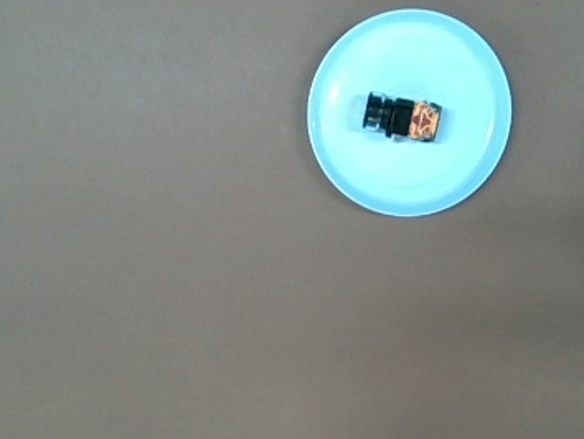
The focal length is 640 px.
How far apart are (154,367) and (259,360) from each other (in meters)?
0.113

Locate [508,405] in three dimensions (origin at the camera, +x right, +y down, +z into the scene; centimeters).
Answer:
(22.3, 19.1, 63.2)

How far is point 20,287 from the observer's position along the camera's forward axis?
68.0cm

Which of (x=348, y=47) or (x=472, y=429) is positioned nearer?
(x=348, y=47)

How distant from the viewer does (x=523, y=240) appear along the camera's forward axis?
0.608 metres

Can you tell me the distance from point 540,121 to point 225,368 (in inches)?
15.66

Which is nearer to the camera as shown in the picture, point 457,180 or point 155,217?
point 457,180

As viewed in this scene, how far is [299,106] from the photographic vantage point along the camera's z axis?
61.9 cm

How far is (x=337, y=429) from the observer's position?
659mm

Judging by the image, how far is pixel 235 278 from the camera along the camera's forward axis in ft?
2.131

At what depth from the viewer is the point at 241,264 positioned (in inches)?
25.46

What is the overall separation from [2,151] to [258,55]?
0.275 metres

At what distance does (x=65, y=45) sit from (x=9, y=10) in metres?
0.062

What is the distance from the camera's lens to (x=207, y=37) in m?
0.620

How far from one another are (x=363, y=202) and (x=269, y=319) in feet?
0.511

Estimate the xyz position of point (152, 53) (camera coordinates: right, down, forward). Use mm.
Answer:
(-132, -157, 629)

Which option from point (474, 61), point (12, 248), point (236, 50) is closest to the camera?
point (474, 61)

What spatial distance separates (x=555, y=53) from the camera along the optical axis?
582 millimetres

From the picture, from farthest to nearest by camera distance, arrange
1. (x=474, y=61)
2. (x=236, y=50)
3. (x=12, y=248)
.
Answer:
(x=12, y=248) → (x=236, y=50) → (x=474, y=61)

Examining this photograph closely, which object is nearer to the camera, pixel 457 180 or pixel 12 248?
pixel 457 180

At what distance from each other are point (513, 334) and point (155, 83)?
42.9cm

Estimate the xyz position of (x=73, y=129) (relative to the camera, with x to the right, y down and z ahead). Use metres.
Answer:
(-0.214, -0.087, 0.649)

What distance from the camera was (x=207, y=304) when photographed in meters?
0.657
